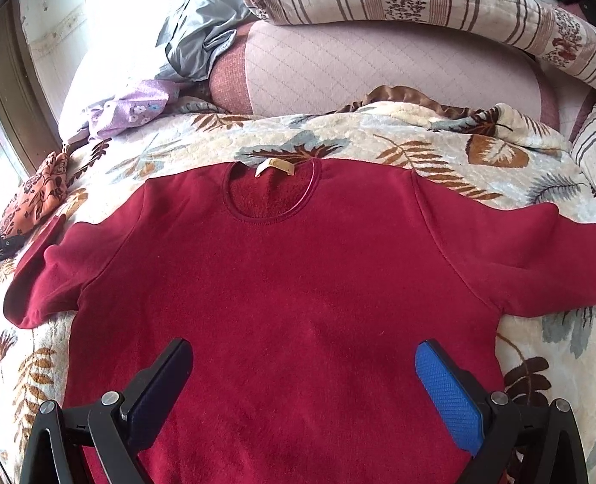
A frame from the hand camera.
The distance from the camera to point column 216, row 341 is 6.8 inches.
Along the camera's viewing axis, point column 166, row 438 is 4.8 inches out.
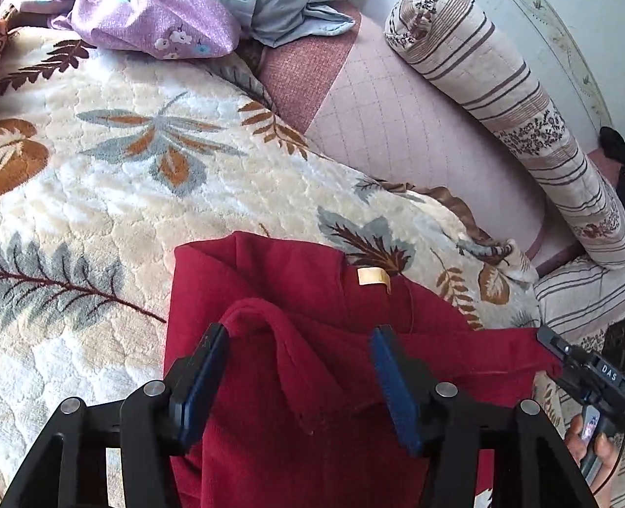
The distance from the camera to the dark red sweater @ column 304, row 410 is 4.7 inches.
Along the camera's viewing axis, point column 537, row 114 is 12.3 inches out.
